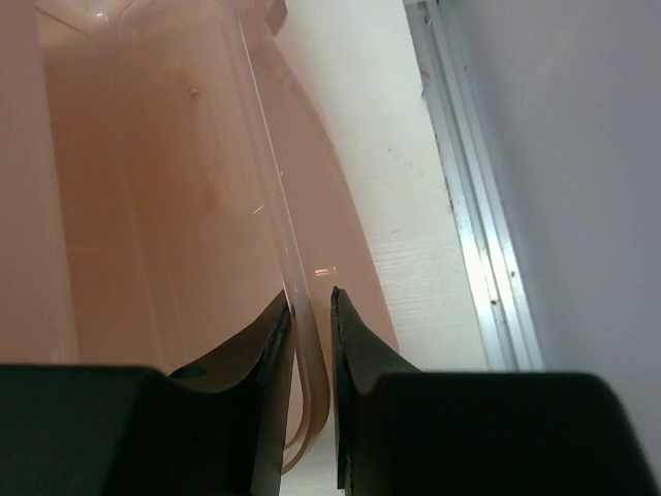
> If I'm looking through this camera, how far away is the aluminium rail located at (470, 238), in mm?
roughly 330 mm
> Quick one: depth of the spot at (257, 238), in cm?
roughly 28.2 cm
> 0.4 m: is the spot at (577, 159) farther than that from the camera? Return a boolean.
false
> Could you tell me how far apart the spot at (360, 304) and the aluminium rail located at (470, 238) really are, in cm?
roughly 10.5 cm
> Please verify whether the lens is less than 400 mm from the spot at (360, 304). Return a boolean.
true
